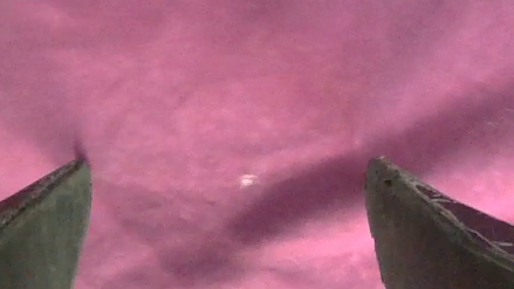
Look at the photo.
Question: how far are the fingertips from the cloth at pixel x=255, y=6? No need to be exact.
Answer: The gap between the jaw tips and the cloth is about 5 centimetres.

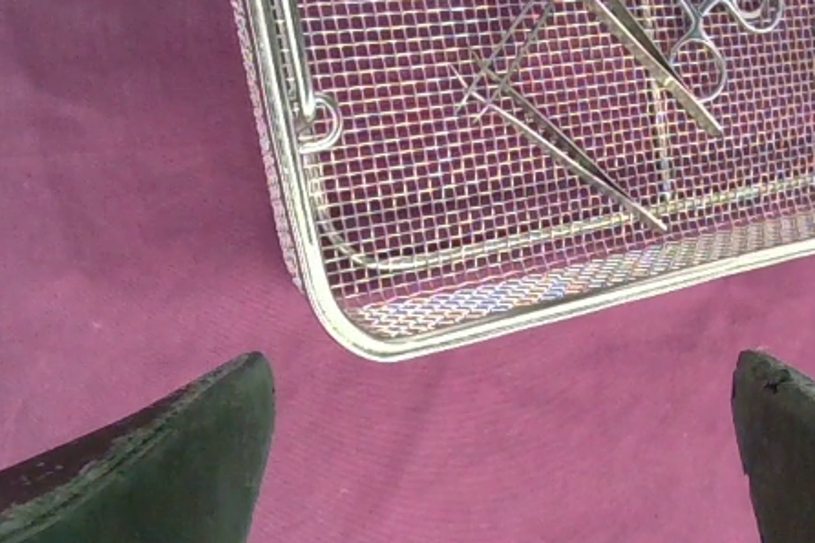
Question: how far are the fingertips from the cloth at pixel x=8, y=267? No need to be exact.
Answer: The gap between the jaw tips and the cloth at pixel x=8, y=267 is about 19 centimetres.

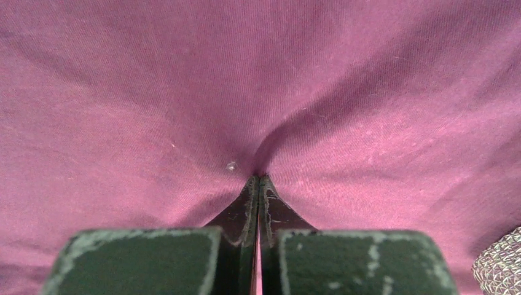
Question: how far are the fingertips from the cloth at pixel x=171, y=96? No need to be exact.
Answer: The gap between the jaw tips and the cloth at pixel x=171, y=96 is about 7 centimetres.

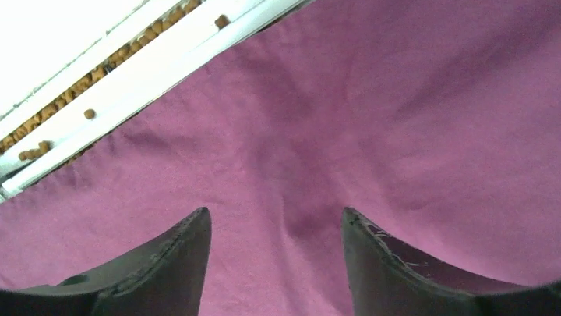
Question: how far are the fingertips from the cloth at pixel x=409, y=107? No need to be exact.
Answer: The gap between the jaw tips and the cloth is about 8 centimetres.

